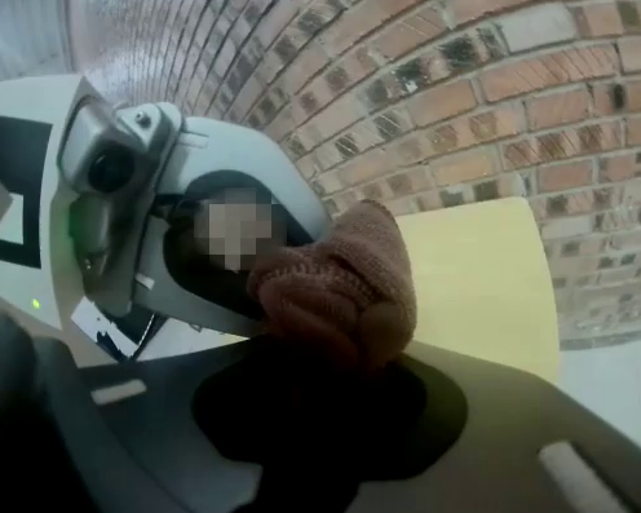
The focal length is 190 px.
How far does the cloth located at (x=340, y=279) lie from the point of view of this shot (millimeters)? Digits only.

77

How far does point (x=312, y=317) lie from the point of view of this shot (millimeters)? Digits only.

77

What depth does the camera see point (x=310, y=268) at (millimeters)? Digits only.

85

